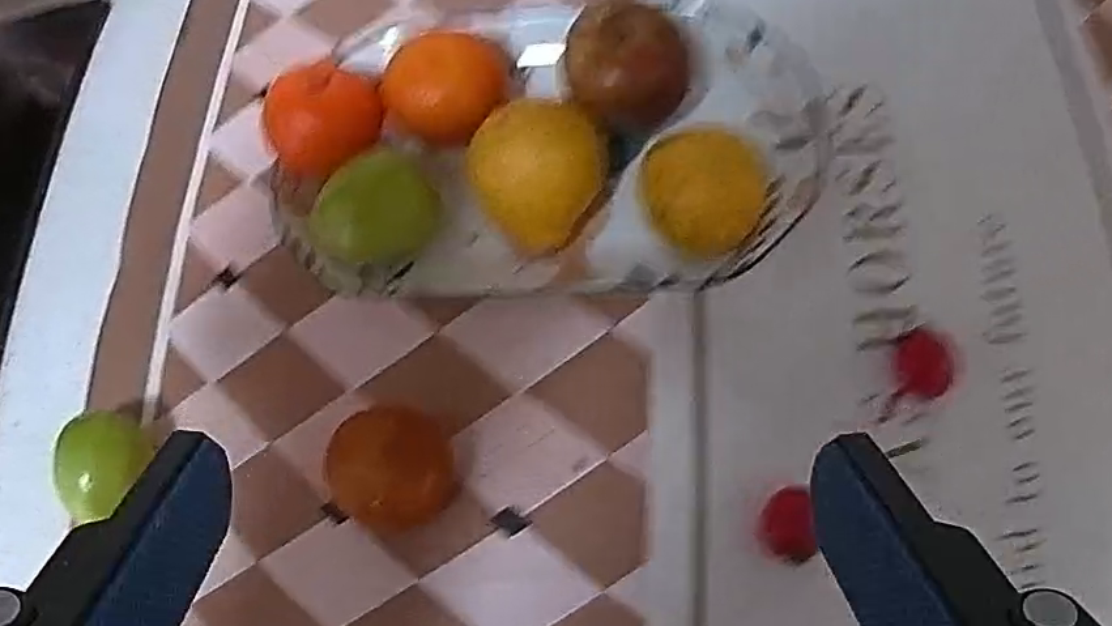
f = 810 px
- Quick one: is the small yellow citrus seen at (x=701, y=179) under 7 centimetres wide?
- Yes
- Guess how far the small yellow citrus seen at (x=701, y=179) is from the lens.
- Depth: 33.1 centimetres.
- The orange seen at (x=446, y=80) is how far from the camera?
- Around 38.5 centimetres.
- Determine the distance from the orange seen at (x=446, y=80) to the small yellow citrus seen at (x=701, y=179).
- It comes to 13.3 centimetres.
